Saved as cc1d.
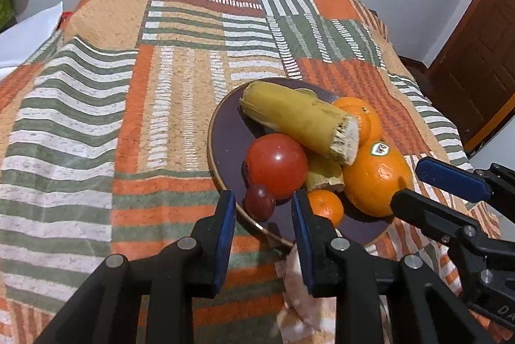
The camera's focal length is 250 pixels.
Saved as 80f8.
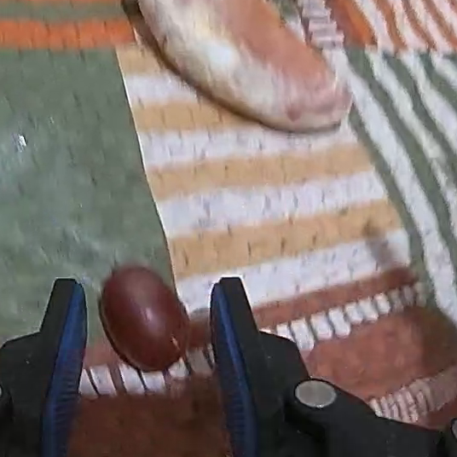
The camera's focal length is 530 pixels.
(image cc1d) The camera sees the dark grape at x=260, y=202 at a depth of 0.15 meters.
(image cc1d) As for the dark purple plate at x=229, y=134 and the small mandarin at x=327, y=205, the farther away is the dark purple plate.
